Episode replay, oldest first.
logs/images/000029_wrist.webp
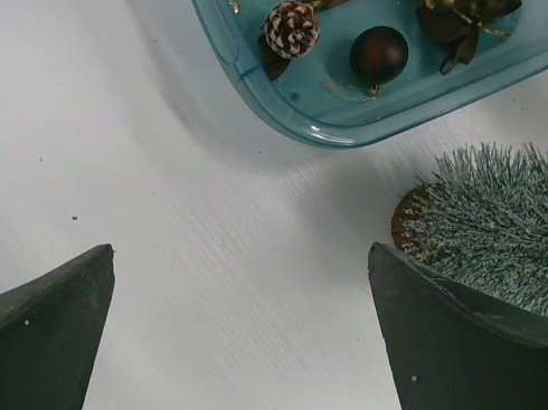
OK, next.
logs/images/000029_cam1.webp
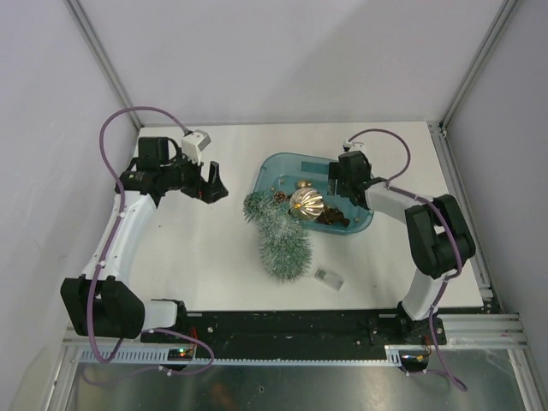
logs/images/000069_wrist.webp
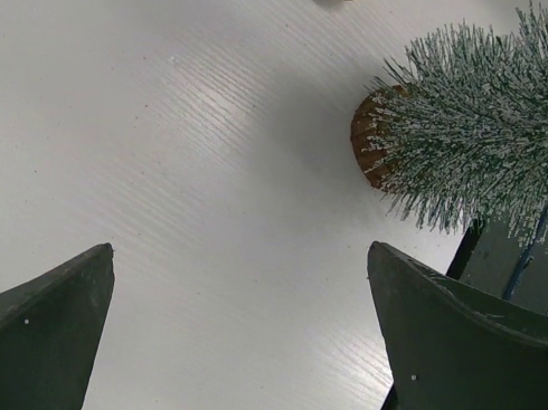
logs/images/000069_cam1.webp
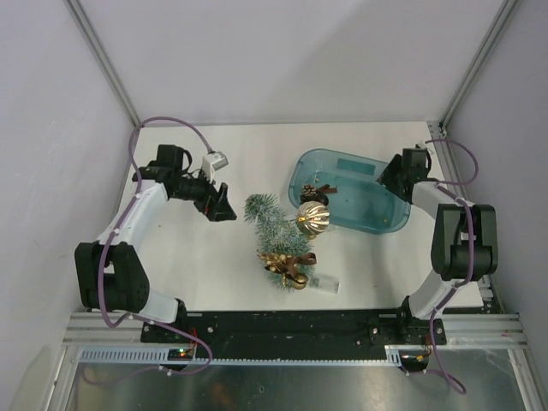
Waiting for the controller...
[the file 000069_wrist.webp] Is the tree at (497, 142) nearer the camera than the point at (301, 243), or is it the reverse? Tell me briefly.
The tree at (497, 142) is closer to the camera.

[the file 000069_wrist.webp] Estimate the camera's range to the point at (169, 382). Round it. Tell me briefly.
I'd say 29 cm.

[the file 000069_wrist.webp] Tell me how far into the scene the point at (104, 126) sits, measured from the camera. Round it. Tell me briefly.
I'd say 27 cm.

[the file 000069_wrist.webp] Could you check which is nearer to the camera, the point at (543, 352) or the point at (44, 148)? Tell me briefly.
I'd say the point at (543, 352).

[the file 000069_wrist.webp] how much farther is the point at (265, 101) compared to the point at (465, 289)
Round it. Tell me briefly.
21 cm farther.

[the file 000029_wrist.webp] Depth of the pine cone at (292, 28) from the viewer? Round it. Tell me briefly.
34 cm or so.

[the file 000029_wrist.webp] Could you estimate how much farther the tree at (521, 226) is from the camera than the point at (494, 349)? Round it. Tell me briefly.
Just about 20 cm.

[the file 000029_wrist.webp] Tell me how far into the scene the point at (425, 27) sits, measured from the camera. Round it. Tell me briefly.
The depth is 40 cm.

